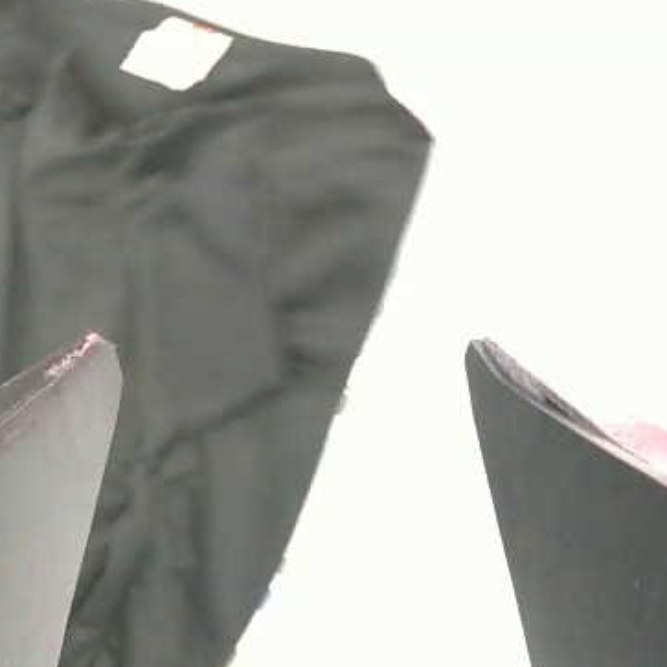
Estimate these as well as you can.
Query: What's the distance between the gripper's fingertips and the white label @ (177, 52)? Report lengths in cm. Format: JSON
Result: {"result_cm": 21.7}
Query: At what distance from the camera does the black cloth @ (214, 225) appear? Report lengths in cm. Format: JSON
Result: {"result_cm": 33.0}
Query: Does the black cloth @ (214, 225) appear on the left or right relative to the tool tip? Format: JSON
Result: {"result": "left"}
